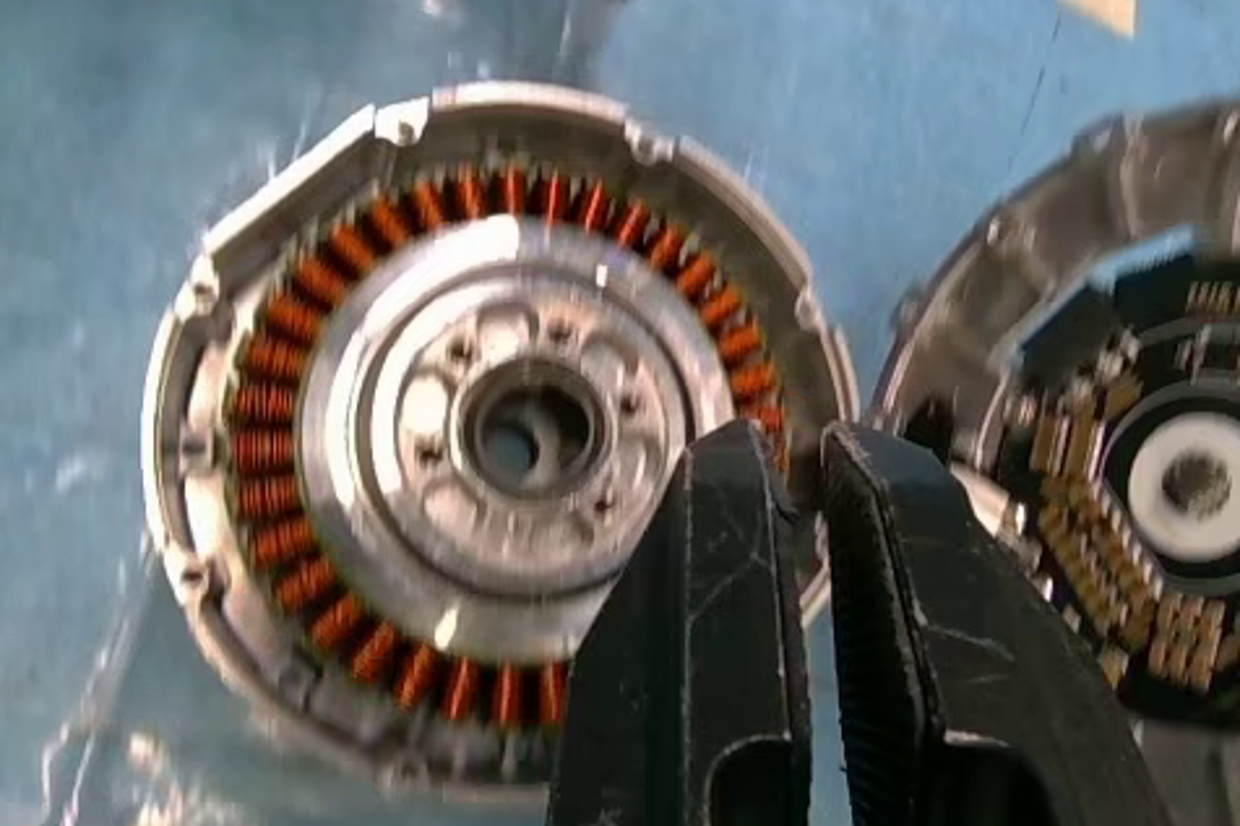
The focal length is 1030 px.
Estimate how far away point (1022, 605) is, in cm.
7.0
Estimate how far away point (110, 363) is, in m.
0.155
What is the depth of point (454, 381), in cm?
13.4
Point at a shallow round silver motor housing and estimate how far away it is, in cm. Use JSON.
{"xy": [444, 355], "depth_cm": 13.4}
